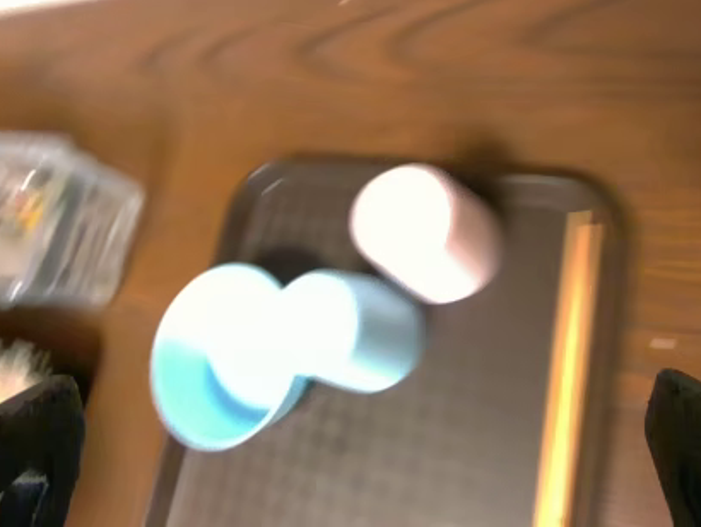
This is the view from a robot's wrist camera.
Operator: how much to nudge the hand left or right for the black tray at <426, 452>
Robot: 3.7 cm to the right
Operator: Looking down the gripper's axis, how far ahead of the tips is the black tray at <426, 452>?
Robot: 18.3 cm
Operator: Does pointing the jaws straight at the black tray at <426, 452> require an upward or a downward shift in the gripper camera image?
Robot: down
